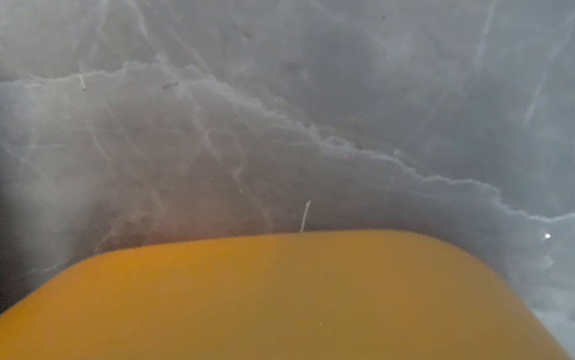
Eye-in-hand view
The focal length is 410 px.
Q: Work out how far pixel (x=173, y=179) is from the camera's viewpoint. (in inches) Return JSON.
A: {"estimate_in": 4.6}
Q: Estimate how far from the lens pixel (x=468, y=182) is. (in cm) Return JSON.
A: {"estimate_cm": 10.7}
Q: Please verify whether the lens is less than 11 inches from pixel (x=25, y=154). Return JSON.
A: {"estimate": true}
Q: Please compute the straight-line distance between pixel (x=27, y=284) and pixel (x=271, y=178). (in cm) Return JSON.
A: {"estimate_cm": 8.2}
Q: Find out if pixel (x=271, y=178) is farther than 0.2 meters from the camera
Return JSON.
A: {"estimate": false}
